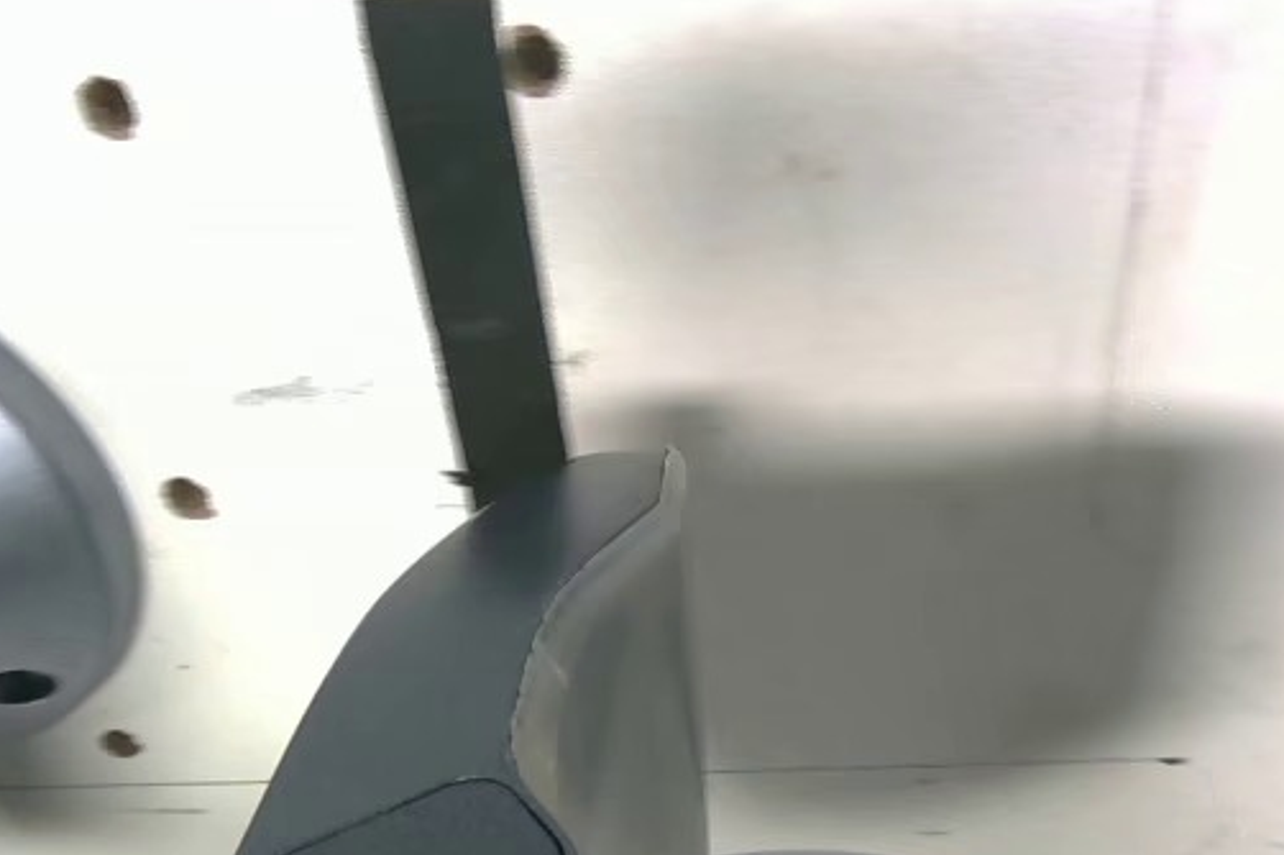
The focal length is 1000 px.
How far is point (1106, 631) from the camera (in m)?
0.192
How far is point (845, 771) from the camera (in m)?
0.214
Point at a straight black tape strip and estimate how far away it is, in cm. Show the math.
Position in the image: (469, 241)
Edge pixels: (414, 255), (530, 232)
Apparent span = √((530 − 414)² + (255 − 232)²) = 118 px
True span ≈ 1.9 cm
Distance from the camera = focal length × true span / apparent span = 1000 × 1.9 / 118 = 16.1 cm
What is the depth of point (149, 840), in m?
0.233
